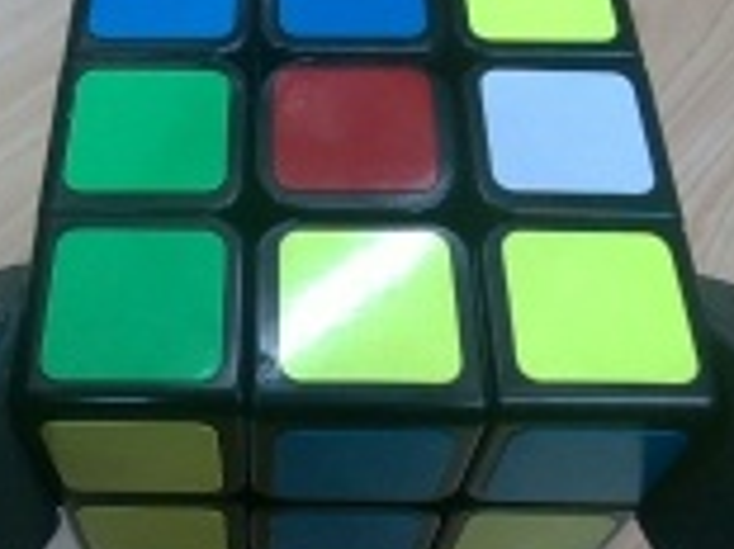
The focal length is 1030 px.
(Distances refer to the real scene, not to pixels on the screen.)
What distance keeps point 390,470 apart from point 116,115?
1.61 inches

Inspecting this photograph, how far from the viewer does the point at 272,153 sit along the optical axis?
9.4cm

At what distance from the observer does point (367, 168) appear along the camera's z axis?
94mm

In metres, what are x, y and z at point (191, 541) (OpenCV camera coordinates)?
(-0.018, 0.027, 0.101)

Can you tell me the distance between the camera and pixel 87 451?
0.278 feet

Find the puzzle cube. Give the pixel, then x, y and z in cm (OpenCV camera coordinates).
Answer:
(362, 243), at (-0.1, -0.3, 9.0)

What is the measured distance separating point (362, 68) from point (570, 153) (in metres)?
0.02

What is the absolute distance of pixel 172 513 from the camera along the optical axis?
95 mm

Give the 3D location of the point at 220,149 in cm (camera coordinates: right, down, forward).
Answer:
(-1.4, -1.1, 9.3)

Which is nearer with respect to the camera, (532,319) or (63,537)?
(532,319)

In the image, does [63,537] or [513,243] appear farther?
[63,537]

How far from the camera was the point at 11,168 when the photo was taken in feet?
0.67

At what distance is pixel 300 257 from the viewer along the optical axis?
0.290 feet

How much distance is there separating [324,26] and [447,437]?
43mm

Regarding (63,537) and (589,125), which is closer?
(589,125)

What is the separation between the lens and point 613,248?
9.2 centimetres

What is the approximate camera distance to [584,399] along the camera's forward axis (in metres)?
0.08

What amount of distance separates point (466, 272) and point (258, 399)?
0.83 inches
